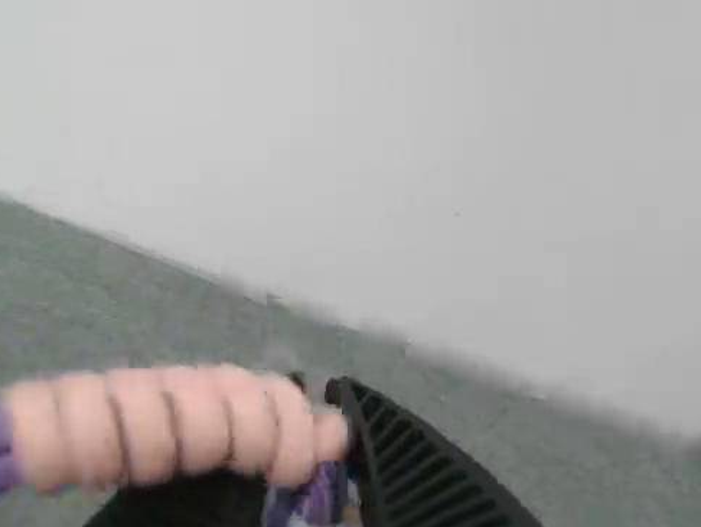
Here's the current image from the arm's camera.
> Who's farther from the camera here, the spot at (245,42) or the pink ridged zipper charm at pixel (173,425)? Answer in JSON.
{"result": "spot at (245,42)"}
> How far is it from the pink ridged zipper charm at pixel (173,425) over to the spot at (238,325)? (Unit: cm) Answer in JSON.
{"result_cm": 36.3}
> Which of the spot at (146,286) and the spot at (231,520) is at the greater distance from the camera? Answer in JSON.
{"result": "spot at (146,286)"}
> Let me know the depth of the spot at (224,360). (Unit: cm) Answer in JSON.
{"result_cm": 41.5}
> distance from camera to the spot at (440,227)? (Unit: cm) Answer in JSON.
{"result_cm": 45.6}
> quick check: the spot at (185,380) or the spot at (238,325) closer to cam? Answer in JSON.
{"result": "spot at (185,380)"}
